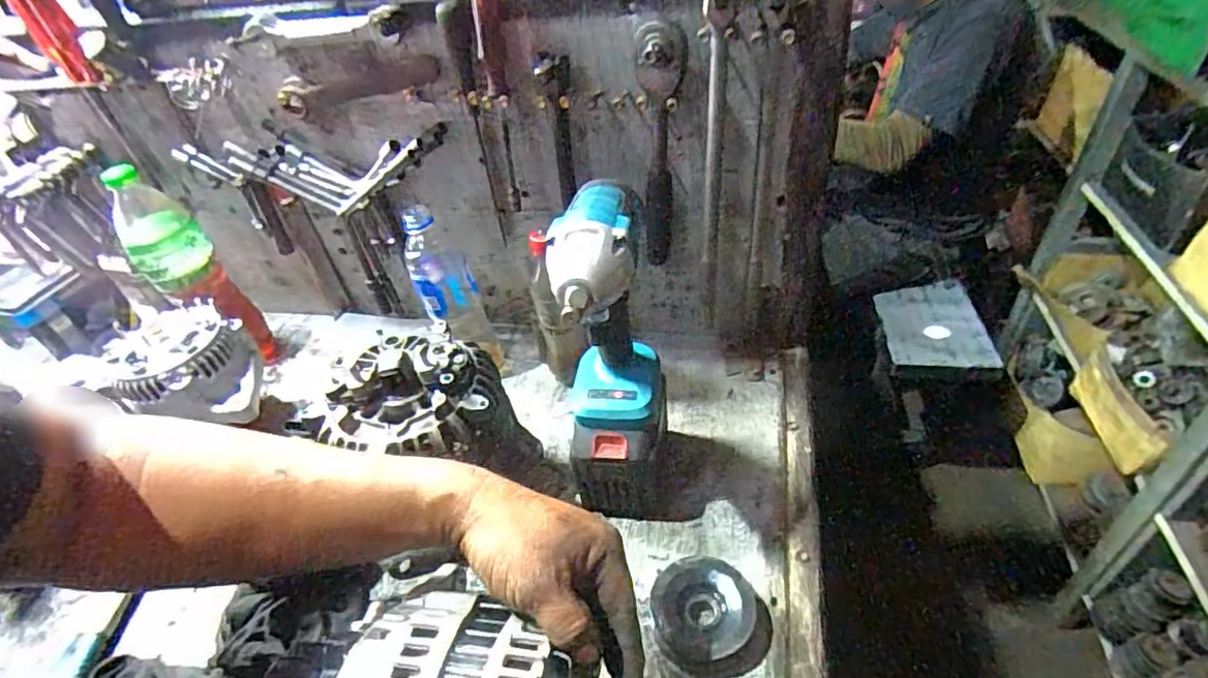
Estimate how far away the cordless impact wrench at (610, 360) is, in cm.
47.3
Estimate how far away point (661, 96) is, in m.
0.57
